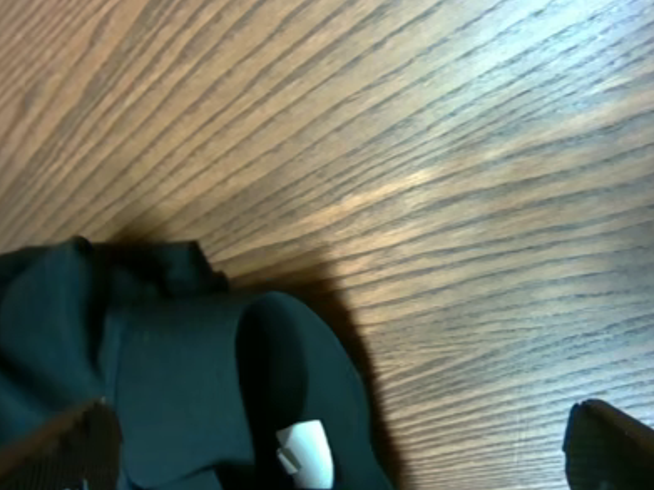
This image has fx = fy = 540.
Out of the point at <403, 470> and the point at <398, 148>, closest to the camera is the point at <398, 148>.
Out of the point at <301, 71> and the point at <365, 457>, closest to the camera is the point at <301, 71>.
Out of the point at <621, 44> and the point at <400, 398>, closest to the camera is the point at <621, 44>.
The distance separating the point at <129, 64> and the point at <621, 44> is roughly 20 centimeters.
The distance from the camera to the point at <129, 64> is 24 centimeters.
